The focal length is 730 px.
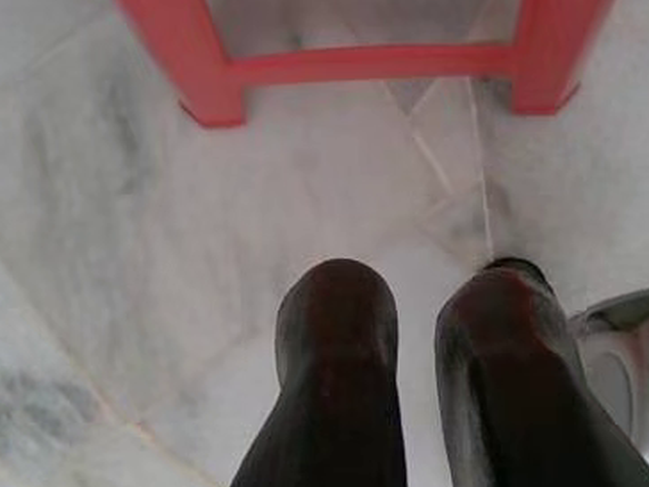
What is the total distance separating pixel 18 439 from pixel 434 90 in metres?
0.494

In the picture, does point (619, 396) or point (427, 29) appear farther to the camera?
point (427, 29)

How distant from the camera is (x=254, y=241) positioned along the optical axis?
0.653 metres

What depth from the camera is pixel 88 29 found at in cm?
67.4

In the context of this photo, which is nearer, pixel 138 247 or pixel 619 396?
pixel 619 396

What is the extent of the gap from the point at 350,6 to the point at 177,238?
10.11 inches

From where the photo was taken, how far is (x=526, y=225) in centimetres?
62.8

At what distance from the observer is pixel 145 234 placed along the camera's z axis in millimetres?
665

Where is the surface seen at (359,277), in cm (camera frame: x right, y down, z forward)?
(0.5, 0.5, 10.1)

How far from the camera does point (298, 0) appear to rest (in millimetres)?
654

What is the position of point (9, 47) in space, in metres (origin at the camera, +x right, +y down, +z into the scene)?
(-0.285, -0.177, 0.682)

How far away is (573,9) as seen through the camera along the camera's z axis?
427 mm

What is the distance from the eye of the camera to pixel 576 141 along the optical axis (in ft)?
2.050

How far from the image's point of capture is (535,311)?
8.1 centimetres

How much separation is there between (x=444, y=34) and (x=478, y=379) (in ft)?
1.995

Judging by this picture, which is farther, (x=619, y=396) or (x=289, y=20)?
(x=289, y=20)

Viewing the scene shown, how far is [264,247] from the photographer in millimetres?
652

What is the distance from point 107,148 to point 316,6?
0.226 m

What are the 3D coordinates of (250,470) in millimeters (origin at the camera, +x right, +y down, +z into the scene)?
(-7, 23, 73)

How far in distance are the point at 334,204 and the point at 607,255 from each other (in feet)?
0.798

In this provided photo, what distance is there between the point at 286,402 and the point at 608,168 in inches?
23.82
